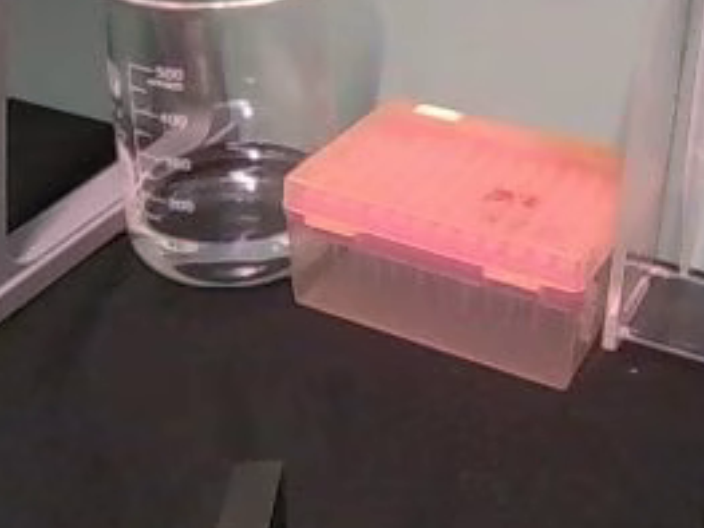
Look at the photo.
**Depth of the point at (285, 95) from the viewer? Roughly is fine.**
The point at (285, 95) sits about 384mm away.

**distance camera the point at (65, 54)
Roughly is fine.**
Looks like 537mm.

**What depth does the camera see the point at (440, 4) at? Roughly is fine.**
It's about 422mm away.

